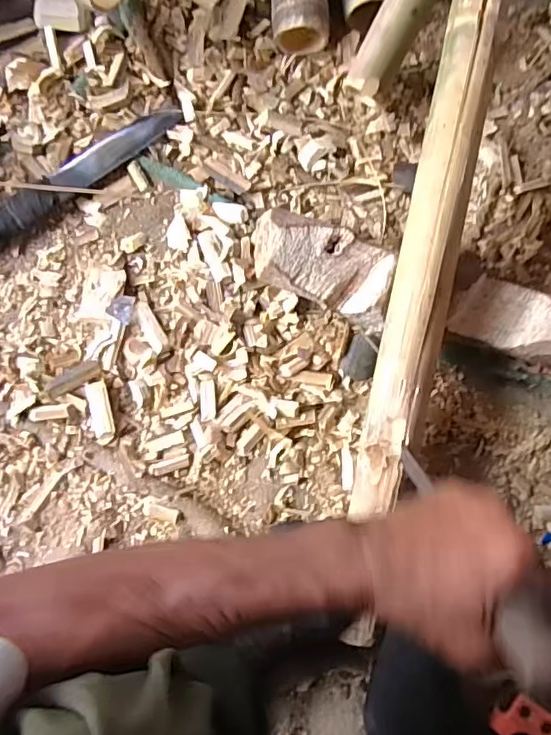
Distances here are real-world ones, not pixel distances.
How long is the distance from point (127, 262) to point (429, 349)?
1.047ft

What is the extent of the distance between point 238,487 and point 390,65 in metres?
0.46

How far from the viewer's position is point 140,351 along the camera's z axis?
553 millimetres

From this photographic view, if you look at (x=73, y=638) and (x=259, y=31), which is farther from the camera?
(x=259, y=31)

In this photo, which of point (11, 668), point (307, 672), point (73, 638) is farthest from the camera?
point (307, 672)

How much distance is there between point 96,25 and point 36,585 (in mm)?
554

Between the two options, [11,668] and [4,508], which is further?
[4,508]

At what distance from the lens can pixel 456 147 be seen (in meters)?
0.45

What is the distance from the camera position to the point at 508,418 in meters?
0.56

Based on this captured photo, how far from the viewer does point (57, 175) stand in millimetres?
558

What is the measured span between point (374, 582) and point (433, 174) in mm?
345

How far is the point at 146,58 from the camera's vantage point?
560 mm

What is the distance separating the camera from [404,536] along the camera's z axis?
1.043 feet

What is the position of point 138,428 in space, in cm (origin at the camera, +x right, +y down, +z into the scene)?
(-13.7, 6.0, 55.6)

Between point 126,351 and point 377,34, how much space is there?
405 mm

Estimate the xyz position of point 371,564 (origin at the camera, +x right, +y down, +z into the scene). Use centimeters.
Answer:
(5.6, 11.2, 31.0)

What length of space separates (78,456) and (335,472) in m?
0.26

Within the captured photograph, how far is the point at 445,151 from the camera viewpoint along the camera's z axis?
0.45 m

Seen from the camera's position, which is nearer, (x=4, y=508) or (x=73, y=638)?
(x=73, y=638)

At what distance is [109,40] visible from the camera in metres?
0.56

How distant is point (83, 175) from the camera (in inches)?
22.04

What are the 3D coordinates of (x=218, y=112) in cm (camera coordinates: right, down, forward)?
(-6.0, -27.4, 55.7)

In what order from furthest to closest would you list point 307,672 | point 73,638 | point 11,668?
point 307,672 → point 73,638 → point 11,668
